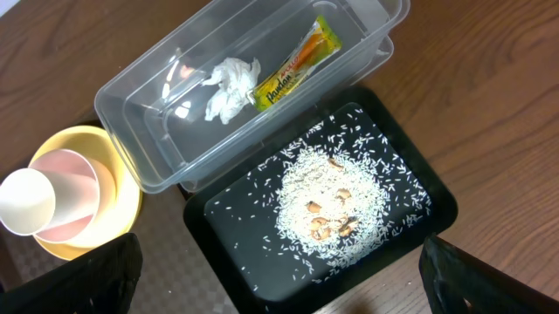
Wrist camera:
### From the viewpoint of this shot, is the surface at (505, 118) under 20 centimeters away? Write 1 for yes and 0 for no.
0

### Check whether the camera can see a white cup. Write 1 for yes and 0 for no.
1

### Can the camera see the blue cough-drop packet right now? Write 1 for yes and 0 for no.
0

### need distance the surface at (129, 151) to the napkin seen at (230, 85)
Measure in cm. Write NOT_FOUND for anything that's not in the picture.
Somewhere around 13.8 centimeters.

